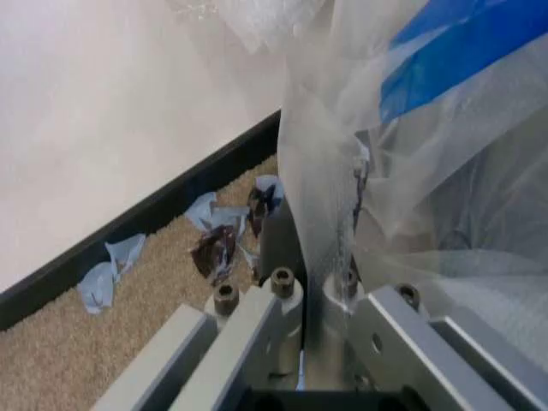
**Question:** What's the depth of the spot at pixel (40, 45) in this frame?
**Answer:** 232 mm or so.

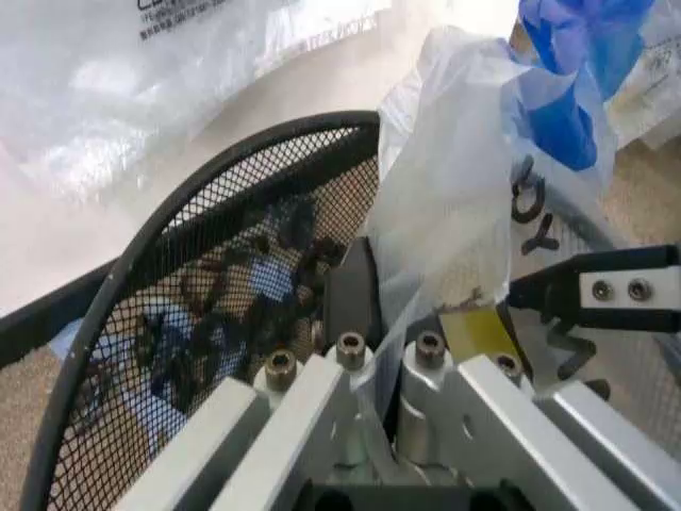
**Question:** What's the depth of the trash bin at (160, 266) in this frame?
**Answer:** 435 mm or so.

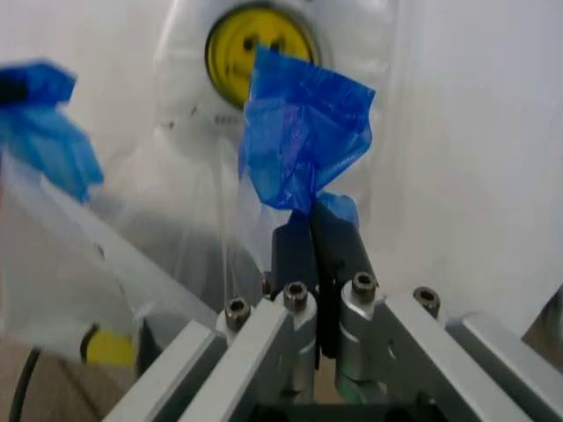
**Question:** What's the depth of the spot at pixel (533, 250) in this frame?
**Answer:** 450 mm or so.

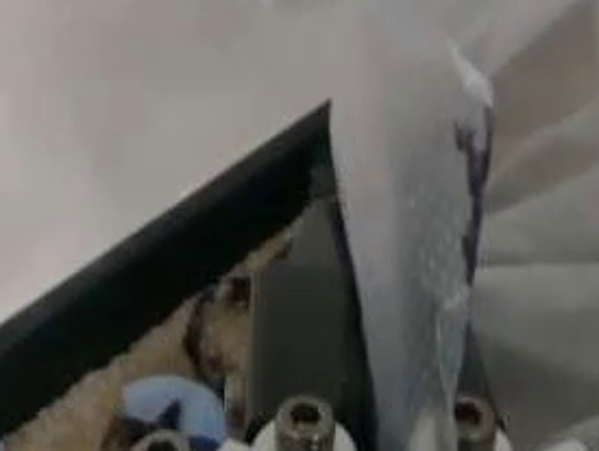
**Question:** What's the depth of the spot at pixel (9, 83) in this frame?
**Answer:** 280 mm or so.

